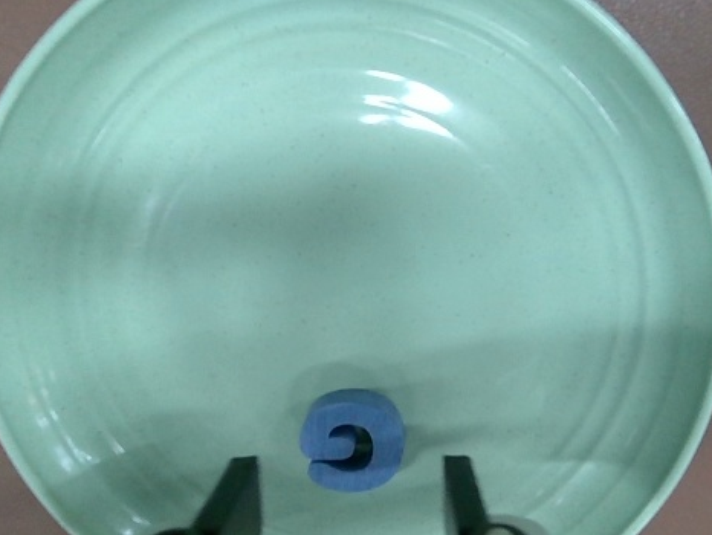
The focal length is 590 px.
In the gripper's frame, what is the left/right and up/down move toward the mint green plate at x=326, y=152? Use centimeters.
Correction is 0.6 centimeters left and 9.2 centimeters up.
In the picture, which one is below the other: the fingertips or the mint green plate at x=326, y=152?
In the picture, the fingertips are below the mint green plate at x=326, y=152.
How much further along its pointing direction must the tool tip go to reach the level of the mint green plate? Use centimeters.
0.9 centimeters from the fingertips.
